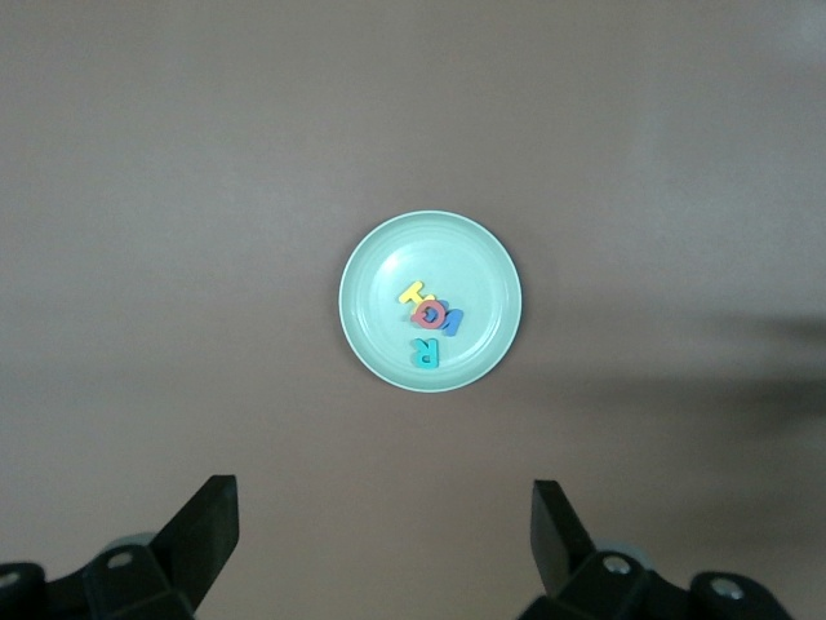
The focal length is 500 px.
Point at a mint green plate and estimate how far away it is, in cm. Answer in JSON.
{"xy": [436, 248], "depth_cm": 56.0}
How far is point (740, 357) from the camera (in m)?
0.572
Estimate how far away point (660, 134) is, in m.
0.546
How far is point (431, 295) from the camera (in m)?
0.564
